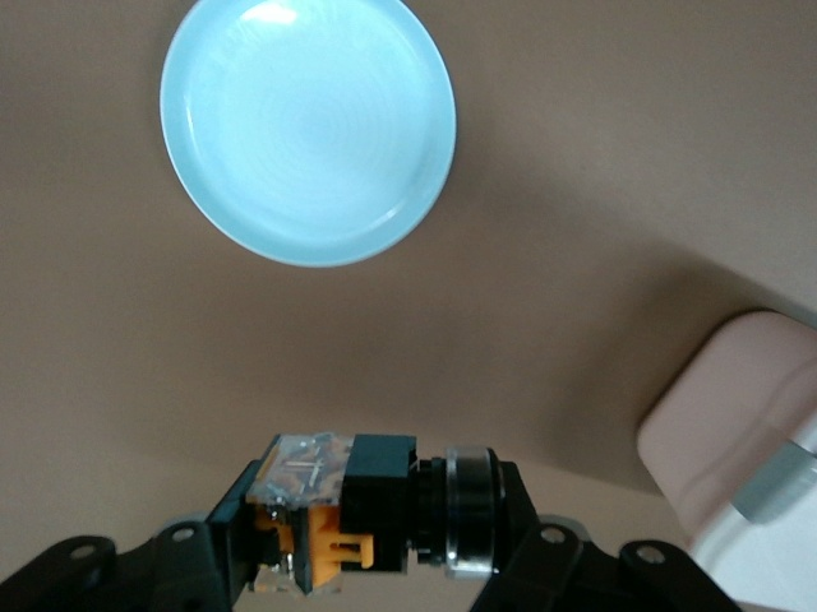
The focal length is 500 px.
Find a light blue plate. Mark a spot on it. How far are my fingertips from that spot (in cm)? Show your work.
Where the fingertips would meet: at (381, 498), depth ≈ 16.4 cm
Light blue plate: at (310, 120), depth ≈ 32.7 cm
Ahead = object depth - fingertip depth = 32.7 - 16.4 = 16.3 cm
Right of the fingertips ≈ -5.7 cm
Down from the fingertips ≈ -18.9 cm
Distance = sqrt(ahead^2 + right^2 + down^2) = sqrt(16.3^2 + (-5.7)^2 + (-18.9)^2) = 25.6 cm
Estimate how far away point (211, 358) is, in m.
0.404
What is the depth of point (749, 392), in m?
0.403
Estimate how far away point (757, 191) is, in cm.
40.8
